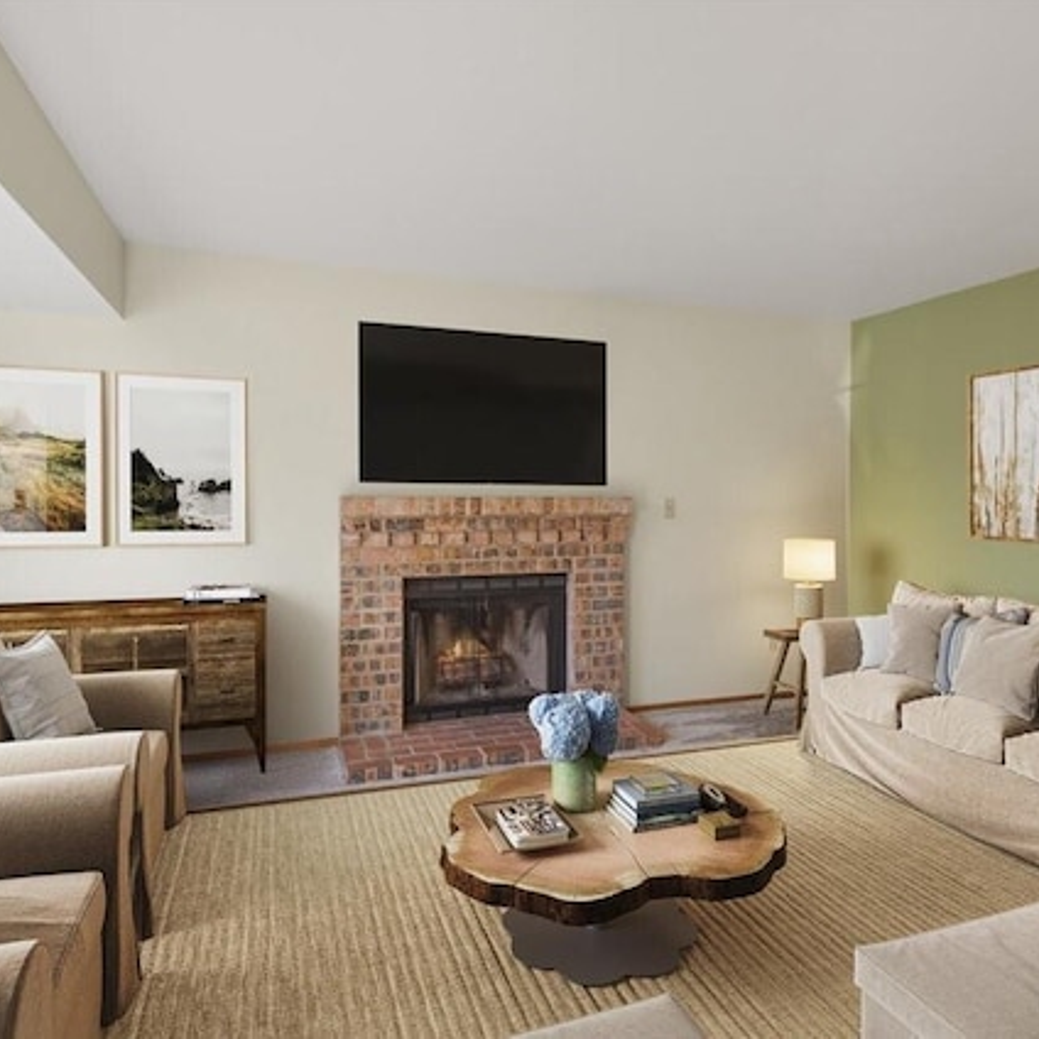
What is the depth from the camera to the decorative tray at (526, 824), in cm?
212.9
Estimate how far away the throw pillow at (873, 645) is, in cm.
373.8
